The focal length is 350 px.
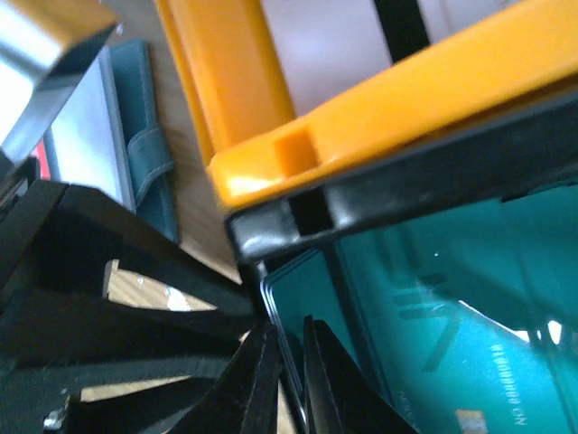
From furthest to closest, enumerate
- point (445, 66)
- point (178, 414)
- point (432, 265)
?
point (432, 265), point (178, 414), point (445, 66)

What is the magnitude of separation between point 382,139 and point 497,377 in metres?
0.12

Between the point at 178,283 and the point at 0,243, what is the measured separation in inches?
1.96

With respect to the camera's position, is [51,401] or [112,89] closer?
[51,401]

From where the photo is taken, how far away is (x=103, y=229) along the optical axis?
0.10m

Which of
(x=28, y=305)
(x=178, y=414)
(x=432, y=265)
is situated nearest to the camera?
(x=28, y=305)

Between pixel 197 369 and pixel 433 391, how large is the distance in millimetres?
93

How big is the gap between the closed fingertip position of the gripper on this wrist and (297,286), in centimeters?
2.5

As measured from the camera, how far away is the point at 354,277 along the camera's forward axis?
0.14 m

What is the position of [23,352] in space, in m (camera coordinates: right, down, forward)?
(-0.050, 0.025, 0.065)

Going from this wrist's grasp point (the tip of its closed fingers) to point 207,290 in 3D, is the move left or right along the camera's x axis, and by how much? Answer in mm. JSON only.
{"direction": "left", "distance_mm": 29}

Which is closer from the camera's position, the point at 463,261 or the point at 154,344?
the point at 154,344

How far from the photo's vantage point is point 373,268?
136 millimetres

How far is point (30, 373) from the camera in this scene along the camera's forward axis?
0.07m

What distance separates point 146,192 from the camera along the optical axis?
169 mm

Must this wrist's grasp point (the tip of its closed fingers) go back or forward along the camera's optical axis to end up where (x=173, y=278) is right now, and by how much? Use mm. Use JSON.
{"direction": "forward", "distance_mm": 21}

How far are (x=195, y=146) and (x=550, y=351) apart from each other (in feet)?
0.52

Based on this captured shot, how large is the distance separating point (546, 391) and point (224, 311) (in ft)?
0.37

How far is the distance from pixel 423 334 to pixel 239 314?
0.229 ft

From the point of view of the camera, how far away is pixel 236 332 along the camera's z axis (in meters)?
0.14

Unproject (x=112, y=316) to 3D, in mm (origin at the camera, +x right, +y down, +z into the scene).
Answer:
(-41, 23, 82)

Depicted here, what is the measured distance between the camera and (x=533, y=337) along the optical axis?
0.381 feet

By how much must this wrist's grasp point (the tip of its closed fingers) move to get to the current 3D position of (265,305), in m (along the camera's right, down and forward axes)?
(-0.008, -0.006, 0.014)

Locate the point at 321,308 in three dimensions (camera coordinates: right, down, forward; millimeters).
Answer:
(11, 32, 125)

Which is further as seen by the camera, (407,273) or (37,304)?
(407,273)

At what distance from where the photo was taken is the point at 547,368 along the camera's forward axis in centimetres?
11.5

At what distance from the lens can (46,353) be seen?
0.220 feet
